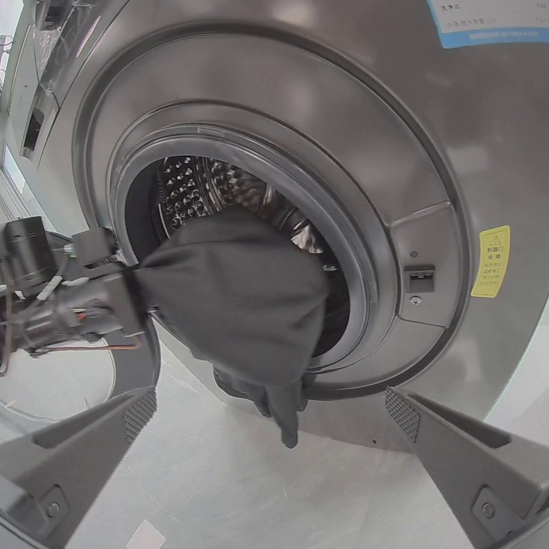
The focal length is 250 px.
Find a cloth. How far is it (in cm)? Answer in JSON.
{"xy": [227, 283], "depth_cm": 17.8}
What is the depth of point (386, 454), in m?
0.392
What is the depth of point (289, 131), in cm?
13.5
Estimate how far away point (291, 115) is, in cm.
12.8
